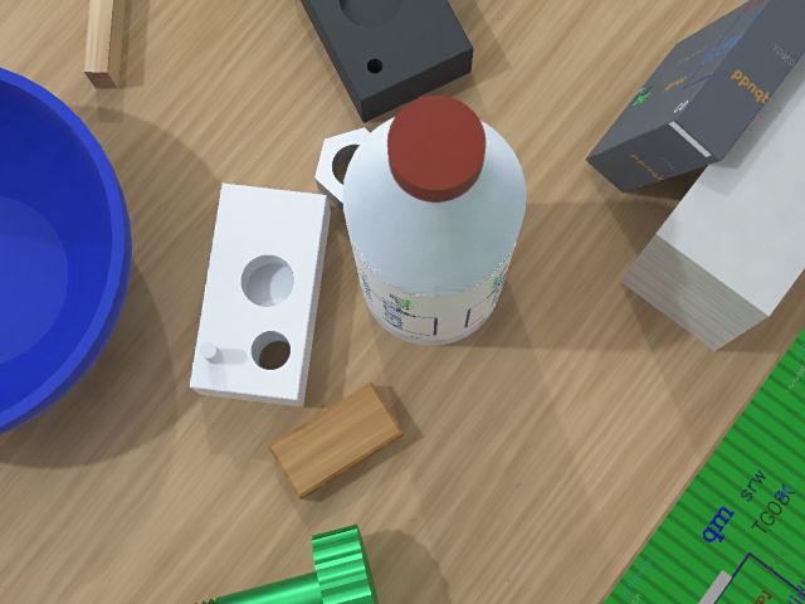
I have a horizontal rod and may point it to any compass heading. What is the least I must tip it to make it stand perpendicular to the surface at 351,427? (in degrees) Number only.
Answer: 90
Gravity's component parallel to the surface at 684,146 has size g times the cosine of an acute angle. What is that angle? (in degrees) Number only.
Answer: 0
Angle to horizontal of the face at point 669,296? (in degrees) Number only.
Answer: 90
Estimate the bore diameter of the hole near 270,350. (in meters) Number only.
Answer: 0.017
